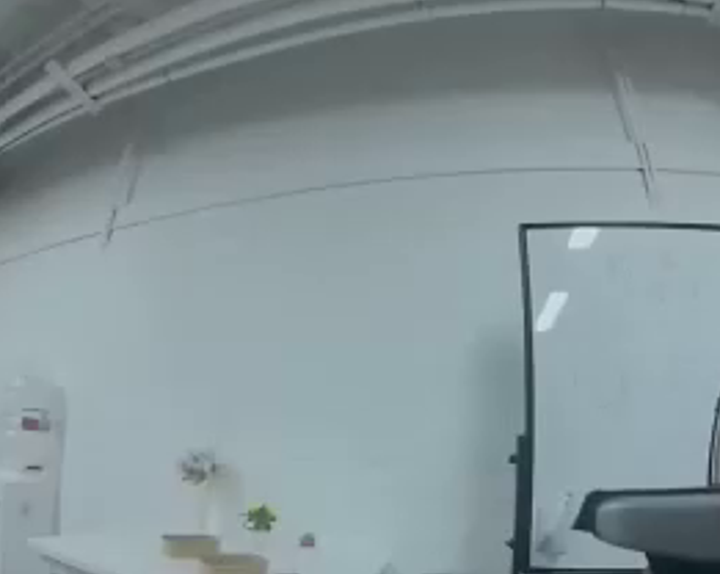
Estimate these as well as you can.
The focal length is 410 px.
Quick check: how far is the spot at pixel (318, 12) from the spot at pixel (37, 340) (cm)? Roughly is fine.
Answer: 220
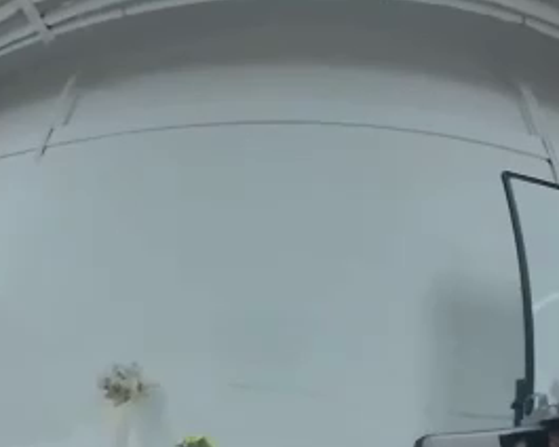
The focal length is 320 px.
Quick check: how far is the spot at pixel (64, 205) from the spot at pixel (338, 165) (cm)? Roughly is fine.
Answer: 122
